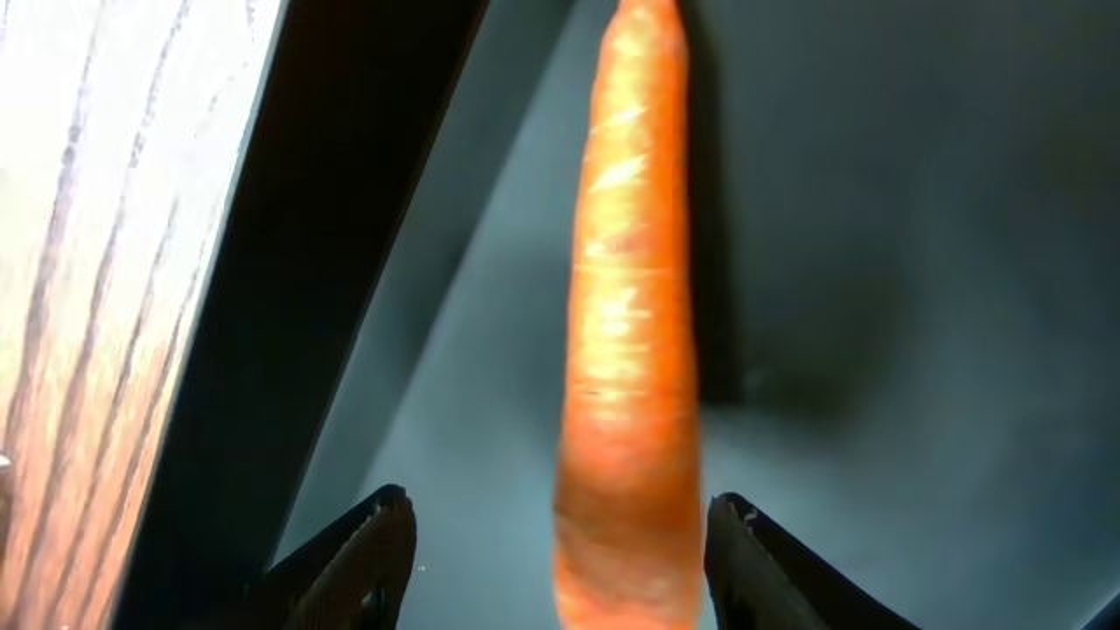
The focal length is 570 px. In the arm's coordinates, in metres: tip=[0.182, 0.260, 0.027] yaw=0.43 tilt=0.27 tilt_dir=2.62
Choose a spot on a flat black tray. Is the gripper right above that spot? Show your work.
Flat black tray: at (893, 245)
Where the gripper would land: (557, 513)
Error right in the image ≈ 0.058 m
Error up in the image ≈ 0.044 m
Image right, in the arm's axes = (cos(yaw), sin(yaw)) = (cos(0.43), sin(0.43)) = (0.909, 0.417)
Image up, in the arm's axes = (-sin(yaw), cos(yaw)) = (-0.417, 0.909)
Move = error right × image right + error up × image up = 0.058 × (0.909, 0.417) + 0.044 × (-0.417, 0.909) = (0.034, 0.064) m
Goal = tip + move = (0.182, 0.260) + (0.034, 0.064) = (0.216, 0.324) m
Length of the move = √(0.034² + 0.064²) = 0.072 m
Lined up (within 0.02 m)? 0.072 ≥ 0.02, so no
